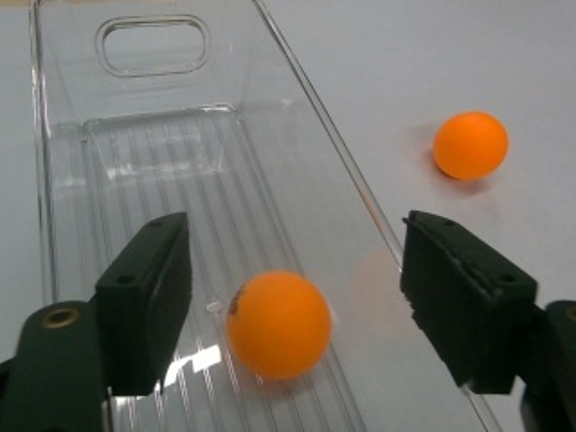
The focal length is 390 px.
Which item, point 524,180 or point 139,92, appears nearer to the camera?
point 139,92

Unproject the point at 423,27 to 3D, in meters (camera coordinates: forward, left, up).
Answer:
(0.338, -0.114, 0.159)

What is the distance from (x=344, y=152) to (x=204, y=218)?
9.9cm

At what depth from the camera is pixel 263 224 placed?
0.20 meters

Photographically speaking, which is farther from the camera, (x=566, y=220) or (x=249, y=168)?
(x=566, y=220)

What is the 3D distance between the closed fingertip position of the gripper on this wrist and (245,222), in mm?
92

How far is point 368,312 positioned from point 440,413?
0.05 m

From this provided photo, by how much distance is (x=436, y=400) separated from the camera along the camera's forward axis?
0.17 metres

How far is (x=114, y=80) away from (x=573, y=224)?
28.1 centimetres

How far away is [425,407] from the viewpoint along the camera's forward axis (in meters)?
0.17

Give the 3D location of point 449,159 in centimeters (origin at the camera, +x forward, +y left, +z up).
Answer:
(23.5, -9.3, 3.3)

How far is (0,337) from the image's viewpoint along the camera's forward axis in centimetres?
15.2

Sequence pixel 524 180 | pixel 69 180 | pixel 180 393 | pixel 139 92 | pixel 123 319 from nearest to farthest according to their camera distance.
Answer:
pixel 123 319 < pixel 180 393 < pixel 69 180 < pixel 139 92 < pixel 524 180

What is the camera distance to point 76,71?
188mm

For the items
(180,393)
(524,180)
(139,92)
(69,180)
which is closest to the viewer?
(180,393)

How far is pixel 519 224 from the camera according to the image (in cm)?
24.1

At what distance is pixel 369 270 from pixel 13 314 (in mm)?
166

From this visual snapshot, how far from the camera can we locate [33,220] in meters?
0.18

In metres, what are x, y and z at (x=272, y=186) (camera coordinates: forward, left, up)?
(0.219, 0.009, 0.017)

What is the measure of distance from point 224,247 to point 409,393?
0.350ft

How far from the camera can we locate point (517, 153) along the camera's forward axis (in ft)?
0.90

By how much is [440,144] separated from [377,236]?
0.231 ft

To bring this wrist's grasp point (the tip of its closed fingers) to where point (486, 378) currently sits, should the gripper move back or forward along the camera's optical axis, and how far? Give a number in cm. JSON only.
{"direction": "back", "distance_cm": 4.2}

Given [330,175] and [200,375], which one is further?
[330,175]

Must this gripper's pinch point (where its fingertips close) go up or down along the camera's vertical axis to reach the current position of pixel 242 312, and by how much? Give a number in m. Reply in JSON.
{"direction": "down", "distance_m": 0.028}

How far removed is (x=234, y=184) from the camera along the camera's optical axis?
21.4cm

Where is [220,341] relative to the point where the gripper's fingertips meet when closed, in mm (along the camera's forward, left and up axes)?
(56, 31, -48)
